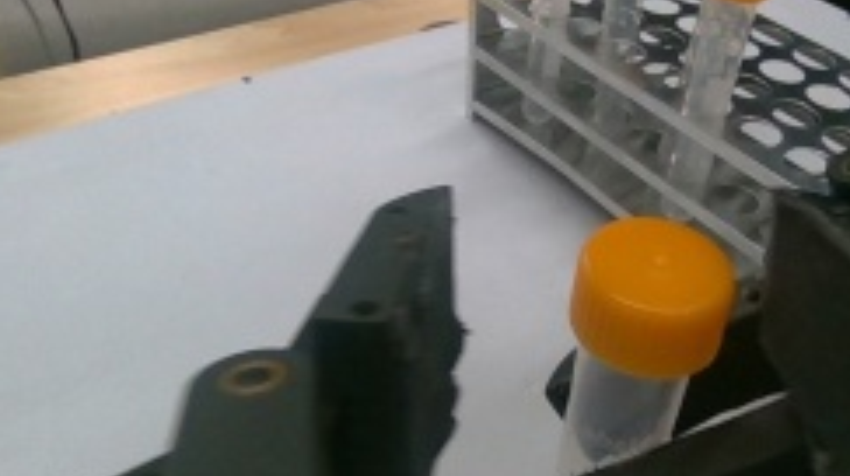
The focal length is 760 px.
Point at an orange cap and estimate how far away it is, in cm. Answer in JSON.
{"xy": [655, 278], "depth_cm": 9.8}
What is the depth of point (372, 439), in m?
0.079
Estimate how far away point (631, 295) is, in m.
0.095
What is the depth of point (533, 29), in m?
0.329
